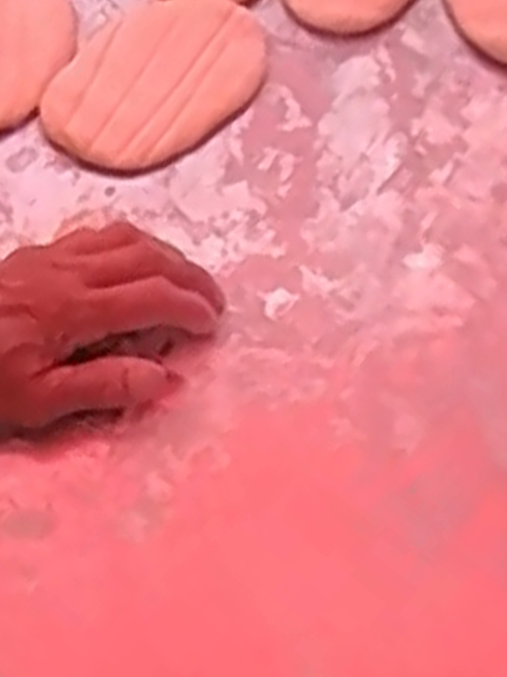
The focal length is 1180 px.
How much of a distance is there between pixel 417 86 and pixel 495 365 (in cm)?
17.7

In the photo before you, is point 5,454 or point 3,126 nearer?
point 5,454

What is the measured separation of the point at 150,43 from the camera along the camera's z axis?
654 millimetres

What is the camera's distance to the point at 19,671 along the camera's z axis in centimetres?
46.9

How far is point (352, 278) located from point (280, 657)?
19.4cm

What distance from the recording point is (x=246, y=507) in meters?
0.51

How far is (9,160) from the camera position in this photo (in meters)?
0.61

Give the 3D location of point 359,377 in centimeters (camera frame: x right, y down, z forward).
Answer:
(4.9, 1.9, 55.2)

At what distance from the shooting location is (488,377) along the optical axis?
555mm

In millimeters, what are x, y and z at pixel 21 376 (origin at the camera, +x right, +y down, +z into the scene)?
(-100, 16, 503)

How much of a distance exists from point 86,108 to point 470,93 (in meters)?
0.20

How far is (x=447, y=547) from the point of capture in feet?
1.67

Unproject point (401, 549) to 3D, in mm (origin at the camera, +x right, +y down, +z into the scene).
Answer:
(64, 91, 508)

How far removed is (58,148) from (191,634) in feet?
0.88

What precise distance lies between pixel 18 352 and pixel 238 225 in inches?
5.81

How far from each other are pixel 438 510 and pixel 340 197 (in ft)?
0.59

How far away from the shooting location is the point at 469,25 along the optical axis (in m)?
0.67

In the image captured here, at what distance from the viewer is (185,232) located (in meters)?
0.59

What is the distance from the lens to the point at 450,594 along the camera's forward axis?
1.631ft

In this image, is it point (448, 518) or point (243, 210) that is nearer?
point (448, 518)

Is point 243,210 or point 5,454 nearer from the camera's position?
point 5,454
